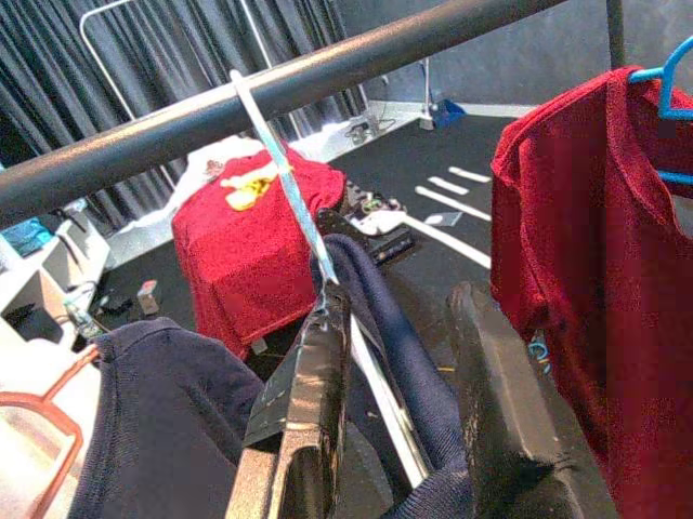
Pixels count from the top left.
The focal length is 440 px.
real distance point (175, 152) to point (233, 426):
0.210 metres
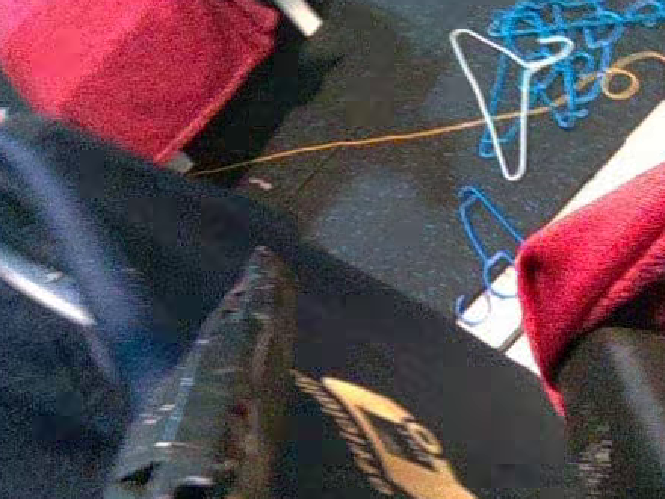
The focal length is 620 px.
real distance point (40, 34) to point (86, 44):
0.089 metres
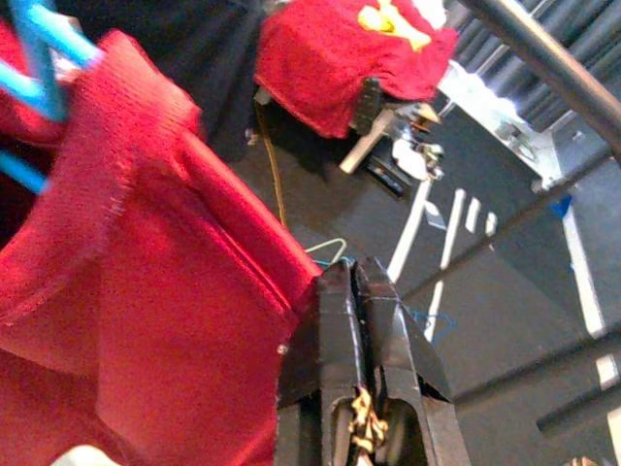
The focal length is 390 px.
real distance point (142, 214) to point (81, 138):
0.027 metres
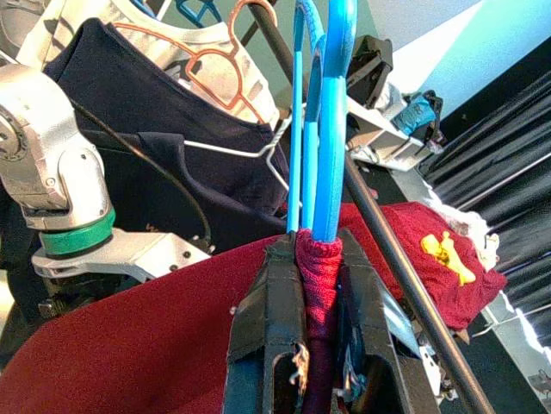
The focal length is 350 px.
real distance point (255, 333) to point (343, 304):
0.021 metres
